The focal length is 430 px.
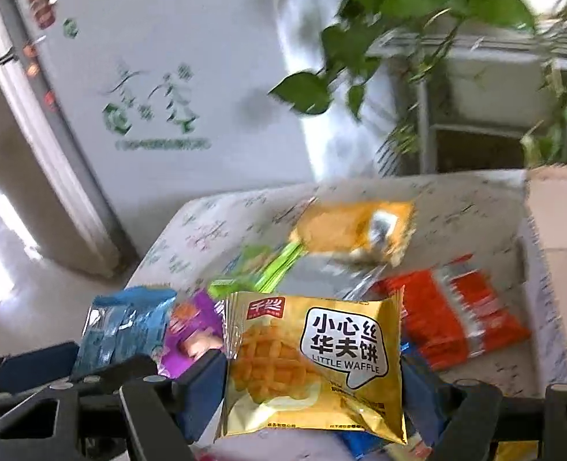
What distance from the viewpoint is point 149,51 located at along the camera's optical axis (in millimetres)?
508

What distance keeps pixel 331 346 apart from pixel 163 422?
63mm

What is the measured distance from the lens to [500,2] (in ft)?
0.952

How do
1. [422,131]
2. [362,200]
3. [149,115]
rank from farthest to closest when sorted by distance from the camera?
1. [422,131]
2. [149,115]
3. [362,200]

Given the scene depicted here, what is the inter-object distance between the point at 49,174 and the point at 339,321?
81.3 cm

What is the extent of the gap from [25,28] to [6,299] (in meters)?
0.808

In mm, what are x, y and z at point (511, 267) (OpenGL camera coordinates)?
(197, -30, -333)

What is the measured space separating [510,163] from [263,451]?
78.9 cm

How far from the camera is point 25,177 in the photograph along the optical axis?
33.16 inches

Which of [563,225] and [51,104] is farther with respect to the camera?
[51,104]

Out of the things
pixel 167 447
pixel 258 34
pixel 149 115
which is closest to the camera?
pixel 167 447

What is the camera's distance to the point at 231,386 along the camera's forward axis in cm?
11.9

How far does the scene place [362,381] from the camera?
0.118m

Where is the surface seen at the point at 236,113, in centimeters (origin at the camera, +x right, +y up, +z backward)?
(-5.8, 14.2, -50.7)

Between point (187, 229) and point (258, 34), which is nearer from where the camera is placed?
point (258, 34)

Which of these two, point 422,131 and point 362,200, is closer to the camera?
point 362,200

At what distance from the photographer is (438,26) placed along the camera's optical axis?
0.368m

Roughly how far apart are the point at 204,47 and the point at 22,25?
44.9 cm

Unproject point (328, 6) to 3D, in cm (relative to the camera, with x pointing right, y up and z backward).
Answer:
(5.0, 27.0, -46.3)

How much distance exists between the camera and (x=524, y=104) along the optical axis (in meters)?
0.579

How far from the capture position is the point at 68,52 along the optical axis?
592 millimetres

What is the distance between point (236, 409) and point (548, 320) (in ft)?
0.656

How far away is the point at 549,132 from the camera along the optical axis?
362 mm
